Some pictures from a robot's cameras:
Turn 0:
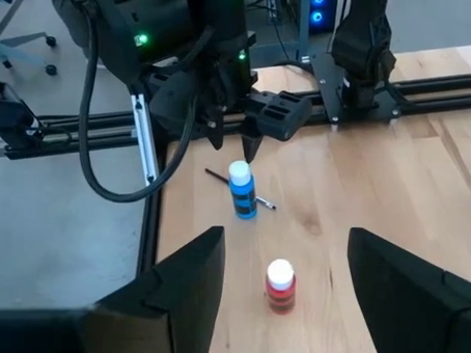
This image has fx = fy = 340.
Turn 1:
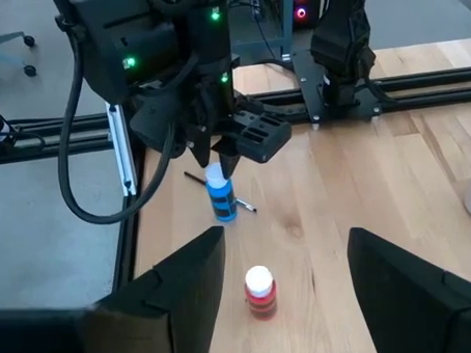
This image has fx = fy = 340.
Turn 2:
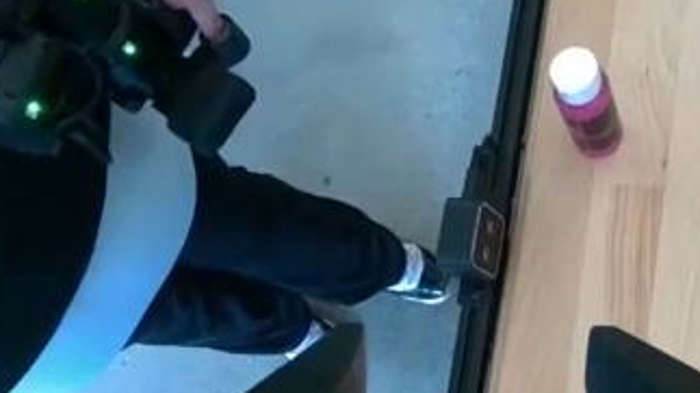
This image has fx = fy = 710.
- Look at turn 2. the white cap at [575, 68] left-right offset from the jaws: 78 mm right
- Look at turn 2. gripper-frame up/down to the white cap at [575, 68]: 5 mm up
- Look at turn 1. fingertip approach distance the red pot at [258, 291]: 179 mm
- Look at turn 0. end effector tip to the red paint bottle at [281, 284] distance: 252 mm
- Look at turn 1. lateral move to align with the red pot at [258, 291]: 11 mm left
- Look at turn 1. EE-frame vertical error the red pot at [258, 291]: 161 mm down
